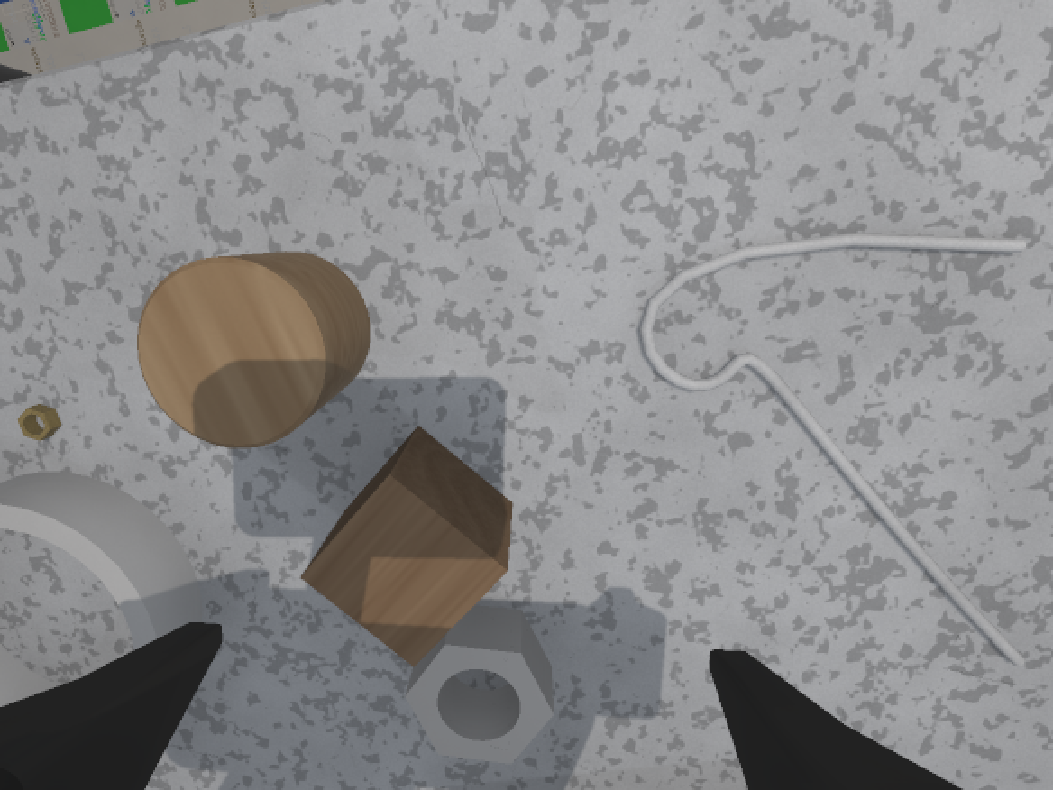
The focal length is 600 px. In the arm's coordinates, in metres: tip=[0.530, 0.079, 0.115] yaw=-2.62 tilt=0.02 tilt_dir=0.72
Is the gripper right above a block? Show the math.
Block: at (415, 547)
Going straight down, the gripper lands at: (472, 575)
Gap right in the picture ≈ -0.014 m
Gap up in the picture ≈ 0.007 m
Picture right, in the arm's axes = (cos(yaw), sin(yaw)) = (cos(-2.62), sin(-2.62)) = (-0.867, -0.498)
Picture up, in the arm's axes = (-sin(yaw), cos(yaw)) = (0.498, -0.867)
Move = gap right · picture right + gap up · picture up = -0.014 · (-0.867, -0.498) + 0.007 · (0.498, -0.867) = (0.016, 0.001) m
Target = tip + move = (0.530, 0.079) + (0.016, 0.001) = (0.546, 0.080) m
Length of the move = √(0.016² + 0.001²) = 0.016 m
Lined up (within 0.02 m)? 0.016 < 0.02, so yes
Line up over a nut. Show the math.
Nut: at (482, 711)
Going straight down, the gripper lands at: (472, 575)
Gap right in the picture ≈ 0.002 m
Gap up in the picture ≈ -0.065 m
Picture right, in the arm's axes = (cos(yaw), sin(yaw)) = (cos(-2.62), sin(-2.62)) = (-0.867, -0.498)
Picture up, in the arm's axes = (-sin(yaw), cos(yaw)) = (0.498, -0.867)
Move = gap right · picture right + gap up · picture up = 0.002 · (-0.867, -0.498) + (-0.065) · (0.498, -0.867) = (-0.034, 0.055) m
Target = tip + move = (0.530, 0.079) + (-0.034, 0.055) = (0.496, 0.134) m
Length of the move = √((-0.034)² + 0.055²) = 0.065 m
Already lined up (within 0.02 m)? 0.065 ≥ 0.02, so no
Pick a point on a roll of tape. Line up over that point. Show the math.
Roll of tape: at (64, 514)
Going straight down, the gripper lands at: (472, 575)
Gap right in the picture ≈ -0.122 m
Gap up in the picture ≈ 0.001 m
Picture right, in the arm's axes = (cos(yaw), sin(yaw)) = (cos(-2.62), sin(-2.62)) = (-0.867, -0.498)
Picture up, in the arm's axes = (-sin(yaw), cos(yaw)) = (0.498, -0.867)
Move = gap right · picture right + gap up · picture up = -0.122 · (-0.867, -0.498) + 0.001 · (0.498, -0.867) = (0.106, 0.060) m
Target = tip + move = (0.530, 0.079) + (0.106, 0.060) = (0.636, 0.139) m
Length of the move = √(0.106² + 0.060²) = 0.122 m
Already lined up (within 0.02 m)? 0.122 ≥ 0.02, so no
